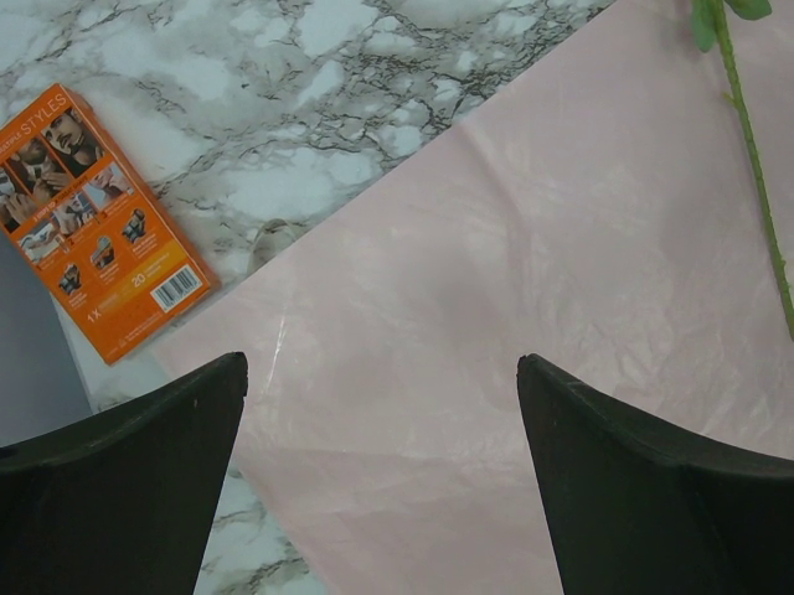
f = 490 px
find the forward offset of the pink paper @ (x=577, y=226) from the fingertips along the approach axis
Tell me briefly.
Around 18.5 cm to go.

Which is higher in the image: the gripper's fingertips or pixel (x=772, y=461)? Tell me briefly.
In the image, the gripper's fingertips appear higher than pixel (x=772, y=461).

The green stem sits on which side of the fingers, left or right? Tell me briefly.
Easy: right.

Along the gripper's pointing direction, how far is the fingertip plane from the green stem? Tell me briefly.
26.1 cm in the pointing direction.

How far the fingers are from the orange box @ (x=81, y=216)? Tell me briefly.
Around 29.9 cm, I'd say.

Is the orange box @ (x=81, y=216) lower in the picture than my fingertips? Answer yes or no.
No.

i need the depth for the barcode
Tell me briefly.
Approximately 34.1 cm.

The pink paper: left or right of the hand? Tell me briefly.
Right, that's it.

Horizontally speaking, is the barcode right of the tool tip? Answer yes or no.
no

